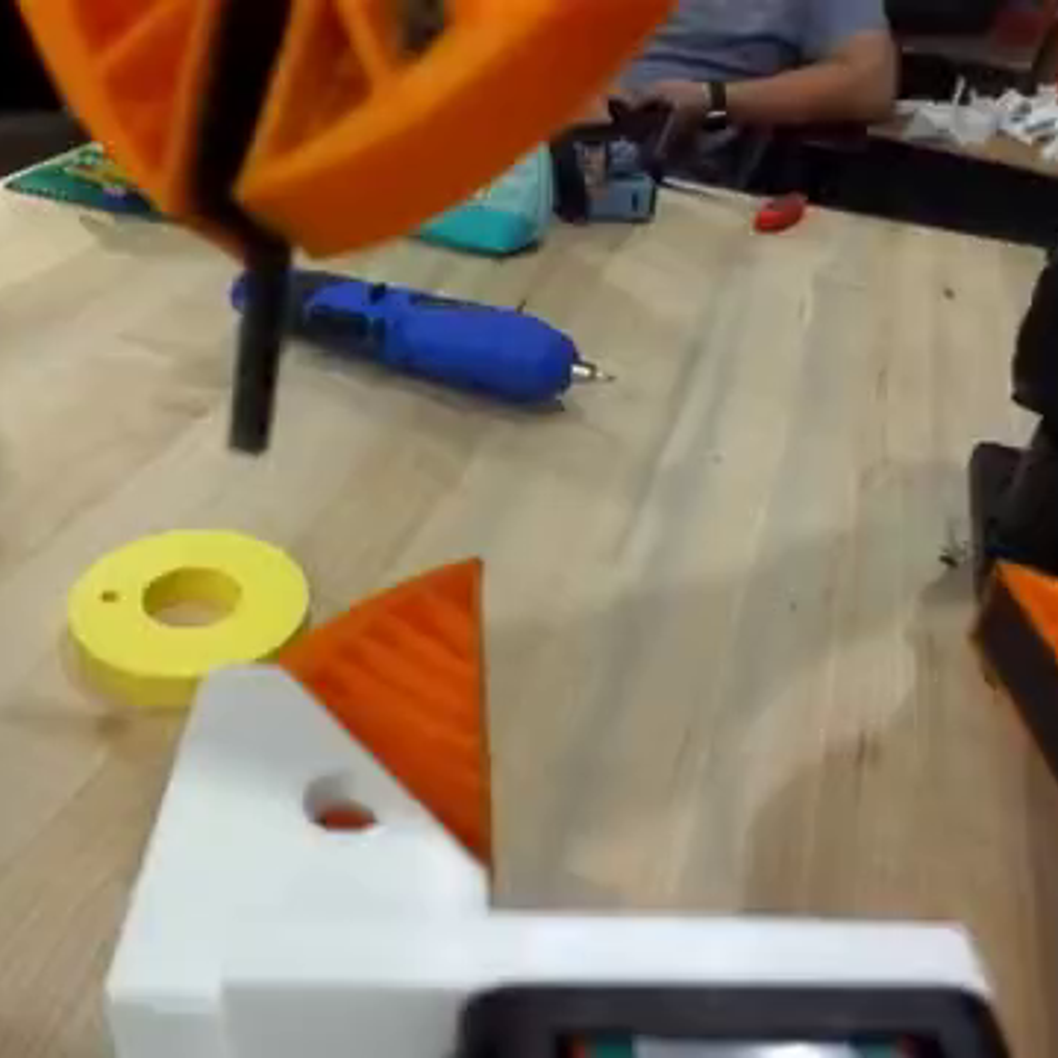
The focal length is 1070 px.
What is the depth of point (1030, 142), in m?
1.705
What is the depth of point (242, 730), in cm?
14.2
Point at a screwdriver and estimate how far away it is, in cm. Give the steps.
Location: (486, 351)
Edges: (437, 380), (457, 300)
Span in pixels = √((457 − 437)² + (380 − 300)²) = 82 px
Actual span ≈ 4.5 cm
Depth = focal length × actual span ÷ span in pixels = 1070 × 4.5 ÷ 82 = 58.7 cm
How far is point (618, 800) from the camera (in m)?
0.368
